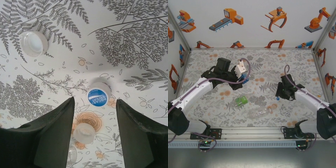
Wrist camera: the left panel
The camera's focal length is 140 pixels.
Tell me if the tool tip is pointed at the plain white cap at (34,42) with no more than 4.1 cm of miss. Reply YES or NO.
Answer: NO
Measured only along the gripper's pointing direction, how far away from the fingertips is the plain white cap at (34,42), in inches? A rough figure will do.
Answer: 3 in
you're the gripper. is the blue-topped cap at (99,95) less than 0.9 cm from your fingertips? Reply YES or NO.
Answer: NO
